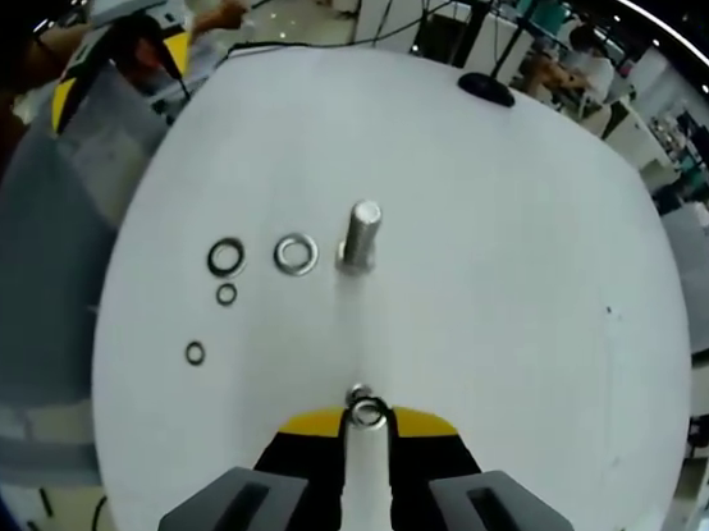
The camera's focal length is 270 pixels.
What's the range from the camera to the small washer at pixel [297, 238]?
about 21.3 centimetres
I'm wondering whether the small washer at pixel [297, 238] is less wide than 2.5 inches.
yes
